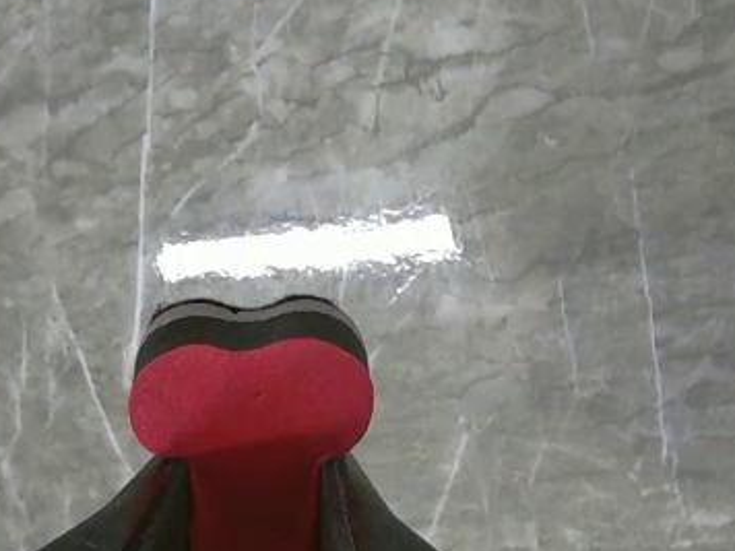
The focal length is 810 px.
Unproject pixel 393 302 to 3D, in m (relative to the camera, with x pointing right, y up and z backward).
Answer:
(0.008, -0.009, -0.261)

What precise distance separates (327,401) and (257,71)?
154mm

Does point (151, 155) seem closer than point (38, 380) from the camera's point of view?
Yes

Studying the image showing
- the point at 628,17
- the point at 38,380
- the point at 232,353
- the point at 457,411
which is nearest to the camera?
the point at 232,353

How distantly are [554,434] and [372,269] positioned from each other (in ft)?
0.25

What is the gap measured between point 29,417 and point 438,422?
0.591 feet

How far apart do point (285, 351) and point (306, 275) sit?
0.15 meters

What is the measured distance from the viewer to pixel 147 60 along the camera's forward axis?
260 millimetres

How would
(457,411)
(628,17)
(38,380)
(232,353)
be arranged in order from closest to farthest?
(232,353)
(628,17)
(457,411)
(38,380)

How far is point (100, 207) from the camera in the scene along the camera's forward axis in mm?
284

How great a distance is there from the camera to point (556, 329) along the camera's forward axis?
247mm

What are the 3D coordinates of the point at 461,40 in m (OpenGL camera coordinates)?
(0.025, 0.063, -0.229)

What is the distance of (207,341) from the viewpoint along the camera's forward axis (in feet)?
0.38

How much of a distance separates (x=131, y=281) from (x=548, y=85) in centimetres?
15.7

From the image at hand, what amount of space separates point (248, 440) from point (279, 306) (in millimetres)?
22

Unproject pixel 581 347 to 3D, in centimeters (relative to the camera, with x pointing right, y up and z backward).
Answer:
(6.3, -2.2, -24.7)

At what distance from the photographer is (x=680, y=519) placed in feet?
0.83

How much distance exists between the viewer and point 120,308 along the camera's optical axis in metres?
0.30

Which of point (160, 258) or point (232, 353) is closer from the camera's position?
point (232, 353)

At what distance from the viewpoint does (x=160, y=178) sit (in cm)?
27.3

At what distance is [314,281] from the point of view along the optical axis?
26.7 cm

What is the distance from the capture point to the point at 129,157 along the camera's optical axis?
0.27 metres

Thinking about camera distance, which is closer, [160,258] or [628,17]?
[628,17]
